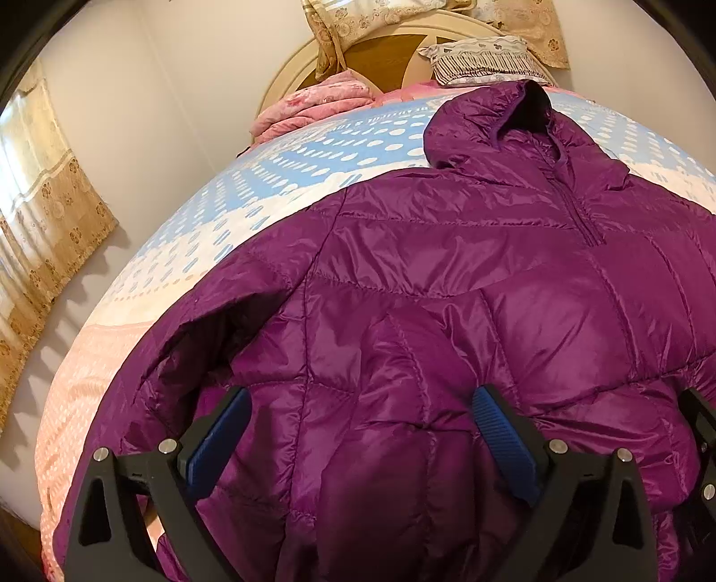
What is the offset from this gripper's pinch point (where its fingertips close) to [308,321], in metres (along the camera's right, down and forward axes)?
(-0.026, -0.028, 0.005)

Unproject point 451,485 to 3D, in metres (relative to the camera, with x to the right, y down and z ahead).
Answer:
(0.028, 0.055, 0.069)

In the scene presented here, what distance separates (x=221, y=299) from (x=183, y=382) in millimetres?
51

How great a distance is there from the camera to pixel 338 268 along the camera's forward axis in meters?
0.15

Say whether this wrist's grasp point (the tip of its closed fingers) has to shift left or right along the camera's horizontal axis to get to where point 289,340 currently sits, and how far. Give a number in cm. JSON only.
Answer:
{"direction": "left", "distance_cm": 3.5}

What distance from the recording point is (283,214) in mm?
309

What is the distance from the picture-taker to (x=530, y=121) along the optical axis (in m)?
0.25

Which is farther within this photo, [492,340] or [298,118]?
[298,118]

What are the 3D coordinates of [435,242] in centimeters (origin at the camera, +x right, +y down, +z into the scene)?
(4.2, -3.7, 15.2)

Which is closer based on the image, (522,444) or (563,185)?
(522,444)

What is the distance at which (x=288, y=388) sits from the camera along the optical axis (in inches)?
4.56

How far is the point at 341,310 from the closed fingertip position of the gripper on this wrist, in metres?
0.04

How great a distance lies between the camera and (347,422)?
0.319 ft

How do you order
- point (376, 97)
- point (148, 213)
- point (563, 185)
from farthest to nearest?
point (148, 213), point (376, 97), point (563, 185)

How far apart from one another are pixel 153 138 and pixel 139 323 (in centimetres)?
184.1

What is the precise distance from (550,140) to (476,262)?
268mm

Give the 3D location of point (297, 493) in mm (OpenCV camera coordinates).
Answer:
(-24, 68, 84)

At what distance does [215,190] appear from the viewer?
0.65 metres

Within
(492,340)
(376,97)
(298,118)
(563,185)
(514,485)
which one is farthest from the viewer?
(376,97)

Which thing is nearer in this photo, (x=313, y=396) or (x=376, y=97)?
(x=313, y=396)

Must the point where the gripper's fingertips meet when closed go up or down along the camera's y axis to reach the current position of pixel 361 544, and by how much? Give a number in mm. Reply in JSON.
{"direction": "down", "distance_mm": 32}

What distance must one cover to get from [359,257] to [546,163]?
0.22 m

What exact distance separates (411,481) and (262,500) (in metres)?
0.06

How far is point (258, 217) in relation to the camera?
0.33 metres

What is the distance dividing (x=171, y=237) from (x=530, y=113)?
0.70 metres

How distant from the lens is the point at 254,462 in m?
0.10

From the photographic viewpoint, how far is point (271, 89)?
123.2cm
